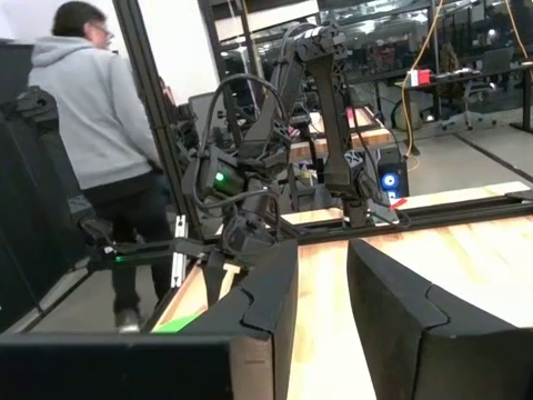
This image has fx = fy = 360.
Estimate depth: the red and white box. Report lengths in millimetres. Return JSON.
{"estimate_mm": 3626}
